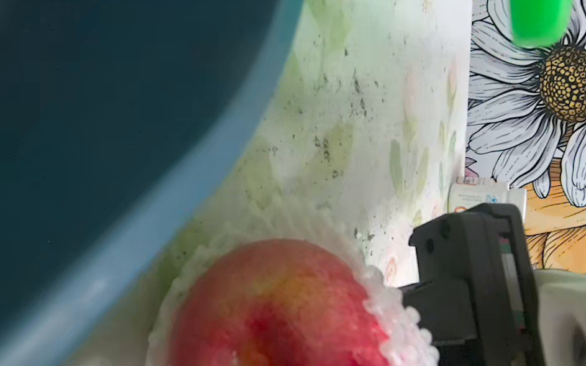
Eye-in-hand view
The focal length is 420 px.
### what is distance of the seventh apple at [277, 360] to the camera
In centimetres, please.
9.6 centimetres.

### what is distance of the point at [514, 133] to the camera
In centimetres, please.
65.5 centimetres.

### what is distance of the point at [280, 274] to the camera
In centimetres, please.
10.7 centimetres.

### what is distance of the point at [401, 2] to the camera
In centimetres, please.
30.7 centimetres.

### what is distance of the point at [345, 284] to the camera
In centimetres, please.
11.0 centimetres.

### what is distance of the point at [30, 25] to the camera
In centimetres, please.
7.1 centimetres.

